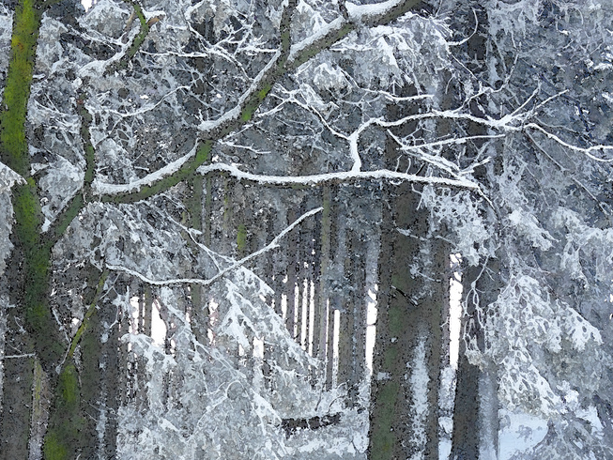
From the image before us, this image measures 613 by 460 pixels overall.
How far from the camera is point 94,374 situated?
1154 cm

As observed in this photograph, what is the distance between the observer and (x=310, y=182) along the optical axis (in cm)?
734

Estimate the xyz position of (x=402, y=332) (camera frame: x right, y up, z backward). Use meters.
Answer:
(1.09, -1.21, -10.38)

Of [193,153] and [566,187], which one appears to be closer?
[193,153]

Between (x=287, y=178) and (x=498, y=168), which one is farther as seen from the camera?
(x=498, y=168)

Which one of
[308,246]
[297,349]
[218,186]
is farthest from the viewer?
[308,246]

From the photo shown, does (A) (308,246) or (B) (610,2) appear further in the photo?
(A) (308,246)

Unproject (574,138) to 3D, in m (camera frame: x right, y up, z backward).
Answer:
(3.14, 1.07, -11.10)

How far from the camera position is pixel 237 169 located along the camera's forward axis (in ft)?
24.3

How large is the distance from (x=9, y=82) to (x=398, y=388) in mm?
5502

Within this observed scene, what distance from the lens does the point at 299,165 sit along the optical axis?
1840 centimetres

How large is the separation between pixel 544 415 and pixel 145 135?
30.7 ft

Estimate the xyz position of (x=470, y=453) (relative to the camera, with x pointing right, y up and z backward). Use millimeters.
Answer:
(2246, -3112, -12368)

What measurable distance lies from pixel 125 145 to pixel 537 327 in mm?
5765

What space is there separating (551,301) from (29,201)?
5.48 meters

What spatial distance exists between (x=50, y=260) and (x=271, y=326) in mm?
2291

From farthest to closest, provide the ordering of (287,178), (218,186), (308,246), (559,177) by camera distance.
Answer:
(308,246)
(218,186)
(559,177)
(287,178)

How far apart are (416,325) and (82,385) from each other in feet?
14.4

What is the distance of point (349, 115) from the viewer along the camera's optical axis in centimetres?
1267

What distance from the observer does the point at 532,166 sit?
10900 mm

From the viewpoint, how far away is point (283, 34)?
6751 millimetres

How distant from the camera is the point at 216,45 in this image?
8725mm

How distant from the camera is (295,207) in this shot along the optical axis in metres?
22.9
